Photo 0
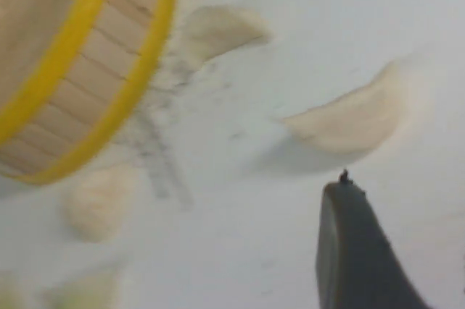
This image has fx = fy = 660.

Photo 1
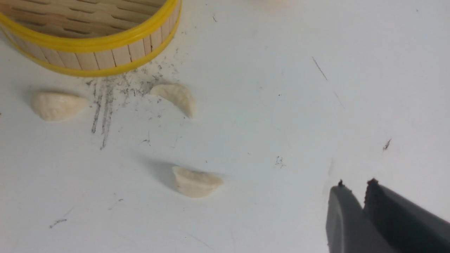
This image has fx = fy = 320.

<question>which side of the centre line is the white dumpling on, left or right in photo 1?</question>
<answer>left</answer>
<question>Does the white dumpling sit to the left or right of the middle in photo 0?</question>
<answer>right</answer>
